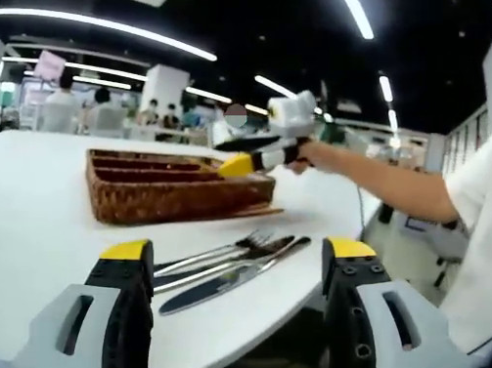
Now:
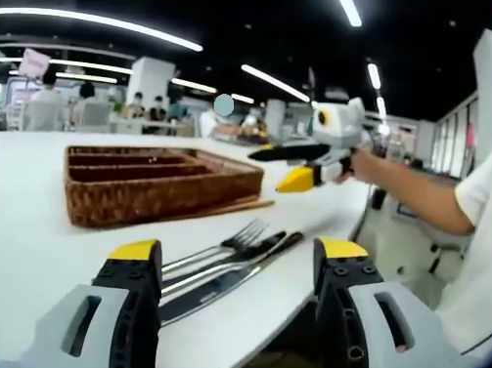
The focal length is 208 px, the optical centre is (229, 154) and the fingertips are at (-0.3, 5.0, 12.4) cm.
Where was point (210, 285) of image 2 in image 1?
[220, 279]
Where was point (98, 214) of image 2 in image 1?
[122, 212]
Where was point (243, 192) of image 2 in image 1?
[255, 199]
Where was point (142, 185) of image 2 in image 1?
[164, 188]
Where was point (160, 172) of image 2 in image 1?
[179, 177]
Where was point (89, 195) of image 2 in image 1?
[116, 195]
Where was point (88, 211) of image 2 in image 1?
[113, 209]
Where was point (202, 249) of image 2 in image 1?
[216, 247]
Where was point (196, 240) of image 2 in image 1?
[210, 240]
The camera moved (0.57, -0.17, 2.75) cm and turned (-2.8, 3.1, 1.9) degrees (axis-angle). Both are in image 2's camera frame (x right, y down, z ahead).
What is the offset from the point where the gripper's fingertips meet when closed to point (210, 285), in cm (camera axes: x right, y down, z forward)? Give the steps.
In image 1: (220, 279)
Lens distortion: too large to triangulate
Depth ≈ 14.6 cm
Right of the camera ≈ -1.5 cm
Down from the camera ≈ 10.8 cm
From the fingertips = (right, down, depth) − fingertips = (-1.5, 10.8, 14.6) − (-0.3, 5.0, 12.4) = (-1.2, 5.8, 2.2) cm
If I closed now, would that point be between the fingertips? no
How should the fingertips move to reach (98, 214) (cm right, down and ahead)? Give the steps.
In image 1: (122, 212)
Lens distortion: too large to triangulate
Depth ≈ 19.2 cm
Right of the camera ≈ -14.7 cm
Down from the camera ≈ 6.7 cm
From the fingertips = (right, down, depth) − fingertips = (-14.7, 6.7, 19.2) − (-0.3, 5.0, 12.4) = (-14.4, 1.7, 6.8) cm
If I closed now, would that point be between the fingertips? no
